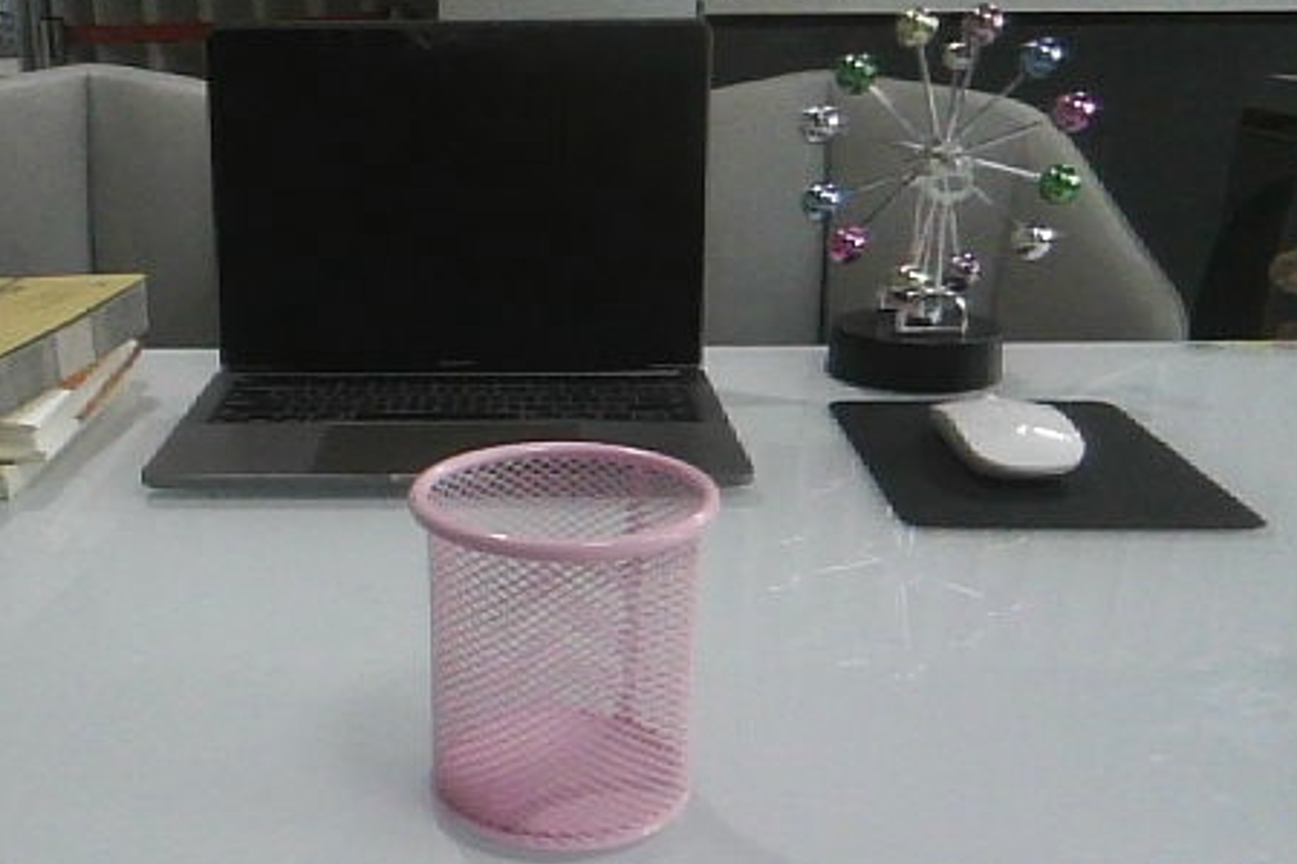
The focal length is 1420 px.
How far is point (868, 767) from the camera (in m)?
0.458
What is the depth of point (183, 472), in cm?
69.9
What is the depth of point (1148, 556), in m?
0.619
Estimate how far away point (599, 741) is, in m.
0.400
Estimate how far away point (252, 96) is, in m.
0.856
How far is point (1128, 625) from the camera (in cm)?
55.3
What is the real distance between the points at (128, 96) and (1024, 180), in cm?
75.8
